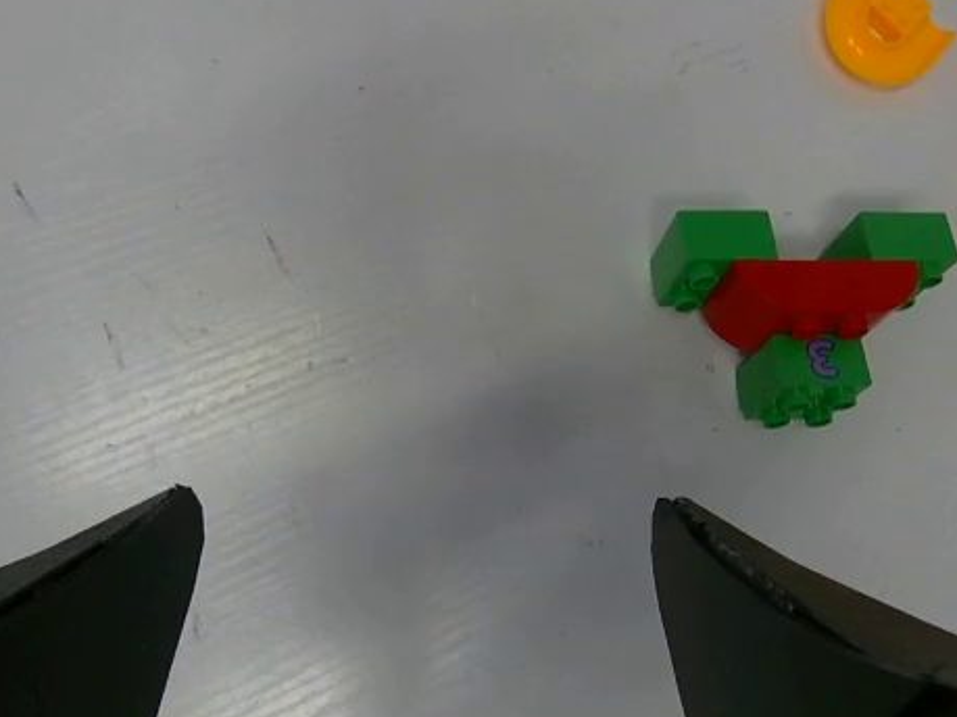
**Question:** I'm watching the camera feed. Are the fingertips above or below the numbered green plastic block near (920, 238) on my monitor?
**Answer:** In the picture, the fingertips are below the numbered green plastic block near (920, 238).

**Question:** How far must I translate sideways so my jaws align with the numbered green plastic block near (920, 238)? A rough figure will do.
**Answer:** 0.16 meters right or so.

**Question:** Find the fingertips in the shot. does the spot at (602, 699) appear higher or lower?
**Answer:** The spot at (602, 699) is lower in the shot.

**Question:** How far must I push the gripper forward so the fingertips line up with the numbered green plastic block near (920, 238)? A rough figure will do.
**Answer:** Still 0.14 meters.

